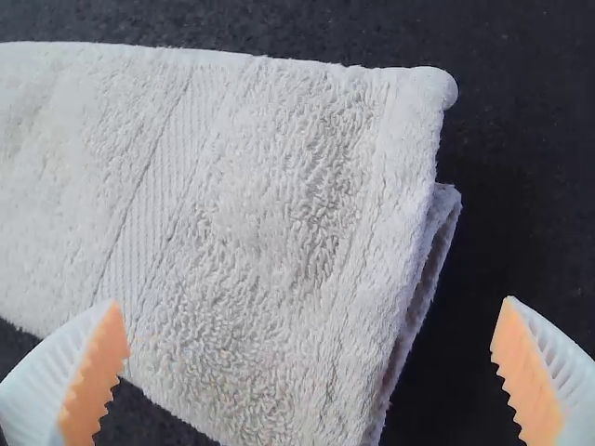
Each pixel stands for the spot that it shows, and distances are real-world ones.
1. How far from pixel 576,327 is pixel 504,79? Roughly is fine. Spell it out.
eighty-four millimetres
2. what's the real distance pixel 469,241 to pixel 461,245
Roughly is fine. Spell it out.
three millimetres
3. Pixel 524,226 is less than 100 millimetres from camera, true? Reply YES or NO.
NO
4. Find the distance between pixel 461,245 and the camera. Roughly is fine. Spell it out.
one hundred forty-seven millimetres
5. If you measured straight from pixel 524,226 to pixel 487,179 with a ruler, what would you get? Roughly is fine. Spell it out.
nineteen millimetres
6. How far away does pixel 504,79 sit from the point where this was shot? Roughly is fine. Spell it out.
one hundred fifty-two millimetres
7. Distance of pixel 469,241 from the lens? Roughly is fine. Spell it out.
one hundred forty-seven millimetres
